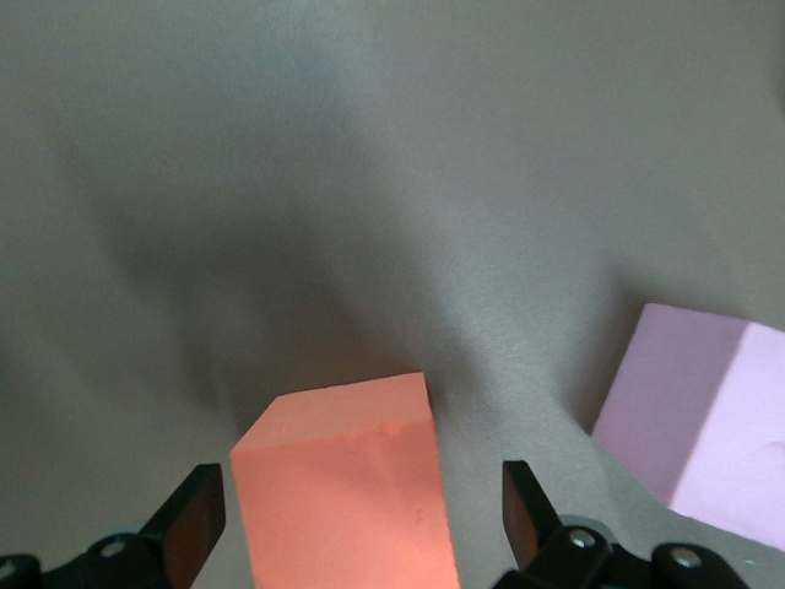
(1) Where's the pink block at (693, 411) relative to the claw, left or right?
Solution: right
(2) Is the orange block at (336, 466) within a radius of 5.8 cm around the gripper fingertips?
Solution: yes
